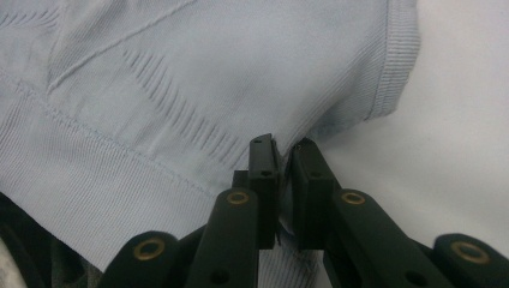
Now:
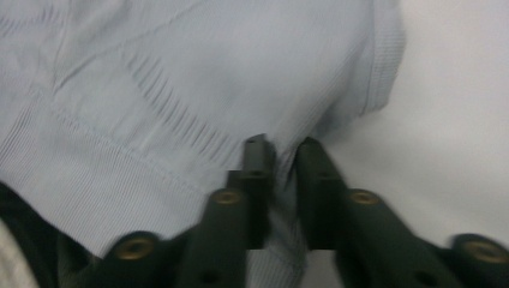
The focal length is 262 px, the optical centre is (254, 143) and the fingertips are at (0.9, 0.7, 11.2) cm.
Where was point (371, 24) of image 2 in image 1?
[384, 27]
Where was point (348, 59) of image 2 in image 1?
[356, 62]
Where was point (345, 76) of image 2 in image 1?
[351, 78]
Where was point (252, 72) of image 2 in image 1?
[259, 71]
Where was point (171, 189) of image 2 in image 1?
[179, 191]
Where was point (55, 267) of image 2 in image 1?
[49, 277]
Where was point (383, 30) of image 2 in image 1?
[397, 34]
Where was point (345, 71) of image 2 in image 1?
[351, 74]
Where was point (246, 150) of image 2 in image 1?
[252, 150]
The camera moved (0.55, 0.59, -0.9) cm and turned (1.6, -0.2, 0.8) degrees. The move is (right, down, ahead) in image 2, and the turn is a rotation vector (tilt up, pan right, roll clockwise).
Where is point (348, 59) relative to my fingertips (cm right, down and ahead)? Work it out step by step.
In image 1: (356, 62)
Lens distortion: small
Corrected for the turn = (356, 62) rotated by (-1.6, 0.2, -0.8) degrees = (355, 68)
Parallax in y = 68 - 59 = 9 px, too small to triangulate
Depth by eye ≈ 12.5 cm
Right of the camera = (x - centre x) × depth / focal length = (348 - 254) × 12.5 / 262 = 4.5 cm
Down from the camera = (y - centre y) × depth / focal length = (59 - 143) × 12.5 / 262 = -4.0 cm
From the fingertips = (right, down, depth) - fingertips = (4.5, -4.0, 12.5) - (0.9, 0.7, 11.2) = (3.6, -4.7, 1.3) cm
Between the fingers? no
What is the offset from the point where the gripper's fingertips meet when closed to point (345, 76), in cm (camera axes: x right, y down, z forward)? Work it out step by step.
In image 1: (351, 78)
Lens distortion: small
Corrected for the turn = (351, 78) rotated by (-1.6, 0.2, -0.8) degrees = (351, 84)
Parallax in y = 84 - 76 = 8 px, too small to triangulate
Depth by eye ≈ 12.3 cm
Right of the camera = (x - centre x) × depth / focal length = (345 - 254) × 12.3 / 262 = 4.3 cm
Down from the camera = (y - centre y) × depth / focal length = (76 - 143) × 12.3 / 262 = -3.1 cm
From the fingertips = (right, down, depth) - fingertips = (4.3, -3.1, 12.3) - (0.9, 0.7, 11.2) = (3.4, -3.8, 1.1) cm
Between the fingers? no
